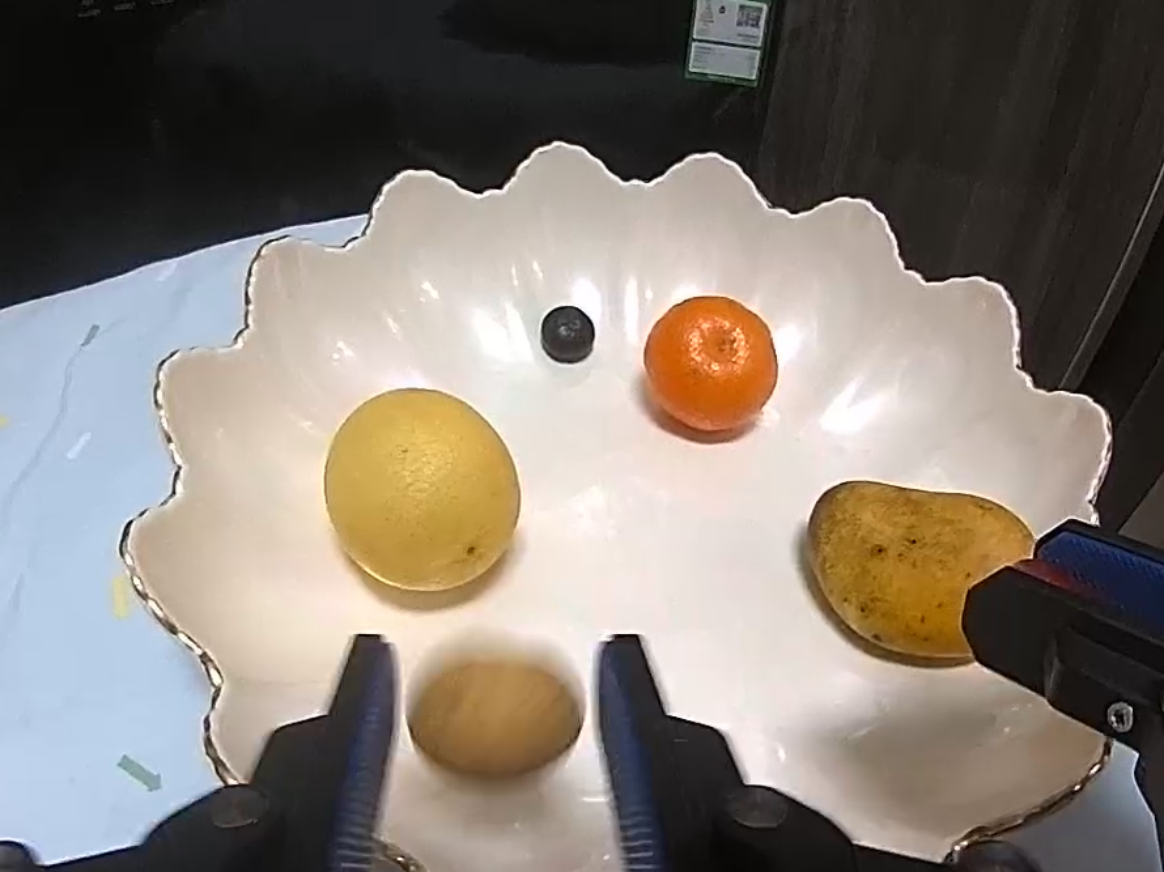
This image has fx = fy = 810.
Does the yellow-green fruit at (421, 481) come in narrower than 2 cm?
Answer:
Nope
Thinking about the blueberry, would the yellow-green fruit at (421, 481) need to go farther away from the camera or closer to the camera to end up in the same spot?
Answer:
Farther
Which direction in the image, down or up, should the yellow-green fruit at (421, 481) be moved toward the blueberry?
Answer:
Up
